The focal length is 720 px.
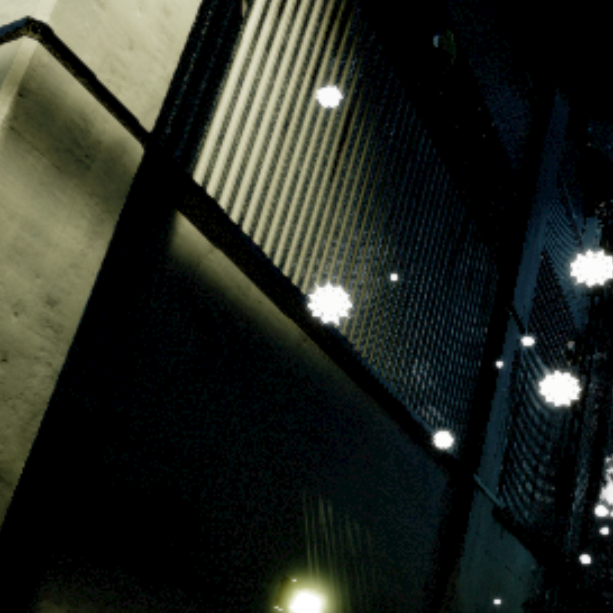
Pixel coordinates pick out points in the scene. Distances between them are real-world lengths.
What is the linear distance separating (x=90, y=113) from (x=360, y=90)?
3739 millimetres

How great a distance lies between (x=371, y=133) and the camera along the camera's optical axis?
24.0 ft

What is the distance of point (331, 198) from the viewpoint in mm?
6647

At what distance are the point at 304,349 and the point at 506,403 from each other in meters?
5.28

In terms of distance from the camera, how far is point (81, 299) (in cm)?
378

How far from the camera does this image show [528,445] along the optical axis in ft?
41.7

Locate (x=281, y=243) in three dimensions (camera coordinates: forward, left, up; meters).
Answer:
(5.95, 0.24, 0.49)

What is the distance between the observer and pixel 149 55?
4221 mm

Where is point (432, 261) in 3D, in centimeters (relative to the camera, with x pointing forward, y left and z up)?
(876, -134, 48)

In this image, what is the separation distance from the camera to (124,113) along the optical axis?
398 cm

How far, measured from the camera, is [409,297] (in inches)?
325

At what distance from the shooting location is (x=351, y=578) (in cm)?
726

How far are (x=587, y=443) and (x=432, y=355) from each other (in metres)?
9.22

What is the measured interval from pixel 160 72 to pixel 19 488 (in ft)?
8.44

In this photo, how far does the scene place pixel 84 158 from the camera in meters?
3.78

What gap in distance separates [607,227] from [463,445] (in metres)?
7.82

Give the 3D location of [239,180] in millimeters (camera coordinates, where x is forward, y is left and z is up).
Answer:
(5411, 532, 919)
